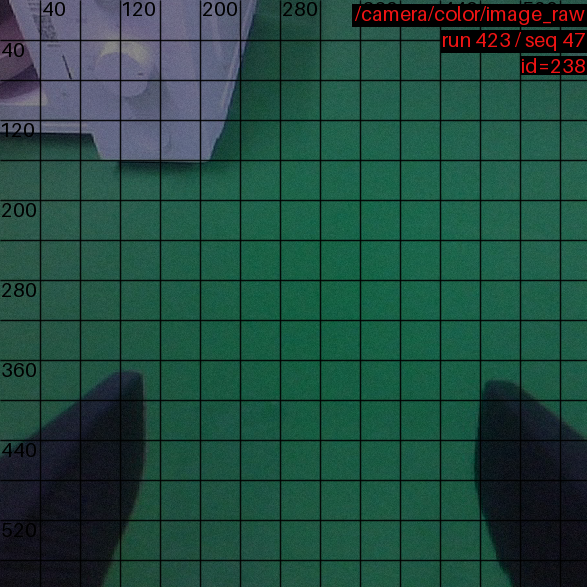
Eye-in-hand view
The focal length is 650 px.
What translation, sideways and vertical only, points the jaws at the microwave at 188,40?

Left by 8.1 centimetres, then up by 4.8 centimetres

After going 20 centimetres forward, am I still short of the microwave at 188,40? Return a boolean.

True

